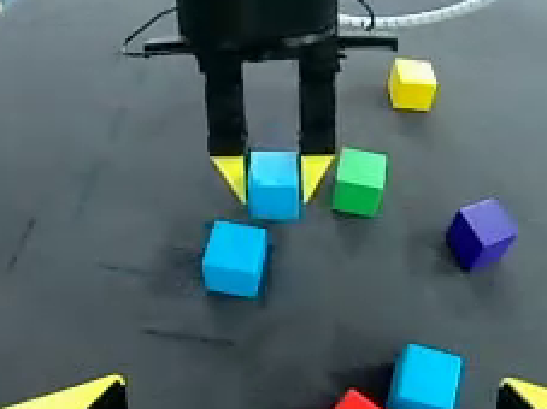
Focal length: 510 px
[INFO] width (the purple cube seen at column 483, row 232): 4.2 centimeters
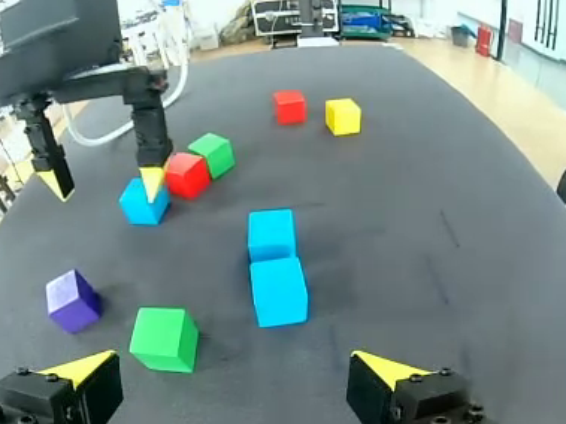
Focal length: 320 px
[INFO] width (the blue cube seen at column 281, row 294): 3.1 centimeters
